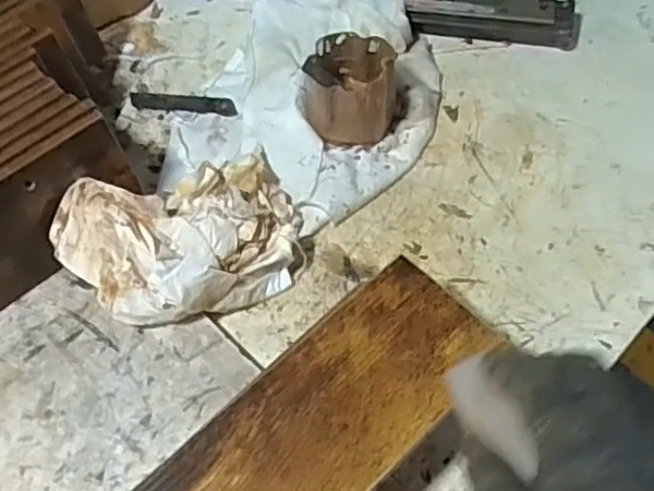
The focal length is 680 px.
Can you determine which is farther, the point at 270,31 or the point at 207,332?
the point at 270,31

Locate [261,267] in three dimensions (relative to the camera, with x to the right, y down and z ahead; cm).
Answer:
(-4.6, 1.6, 47.7)

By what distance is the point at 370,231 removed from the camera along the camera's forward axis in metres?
0.520

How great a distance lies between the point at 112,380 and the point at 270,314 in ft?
0.376

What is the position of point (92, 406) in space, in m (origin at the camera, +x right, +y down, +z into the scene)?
(-0.152, 0.104, 0.440)

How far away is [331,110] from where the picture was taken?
534 millimetres

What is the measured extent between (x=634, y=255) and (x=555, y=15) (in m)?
0.239

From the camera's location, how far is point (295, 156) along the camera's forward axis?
1.791ft

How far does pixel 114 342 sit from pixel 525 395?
281 millimetres

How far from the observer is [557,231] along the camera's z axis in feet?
1.677

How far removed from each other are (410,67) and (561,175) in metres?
0.160

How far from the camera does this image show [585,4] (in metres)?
0.641

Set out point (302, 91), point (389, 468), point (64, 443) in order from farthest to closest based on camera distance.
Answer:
point (302, 91), point (64, 443), point (389, 468)

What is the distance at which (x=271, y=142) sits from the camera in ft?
1.824

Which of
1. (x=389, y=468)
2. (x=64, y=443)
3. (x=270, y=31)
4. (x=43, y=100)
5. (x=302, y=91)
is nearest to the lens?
(x=389, y=468)

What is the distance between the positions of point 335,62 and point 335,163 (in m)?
0.093

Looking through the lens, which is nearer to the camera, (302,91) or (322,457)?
(322,457)

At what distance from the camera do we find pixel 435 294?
1.319 ft

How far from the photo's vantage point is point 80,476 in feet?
1.367

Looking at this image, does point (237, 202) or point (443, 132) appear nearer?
point (237, 202)

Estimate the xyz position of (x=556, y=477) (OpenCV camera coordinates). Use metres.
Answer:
(0.100, 0.101, 0.297)

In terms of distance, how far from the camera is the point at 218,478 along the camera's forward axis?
1.150 ft

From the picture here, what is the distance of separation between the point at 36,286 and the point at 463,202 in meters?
0.325
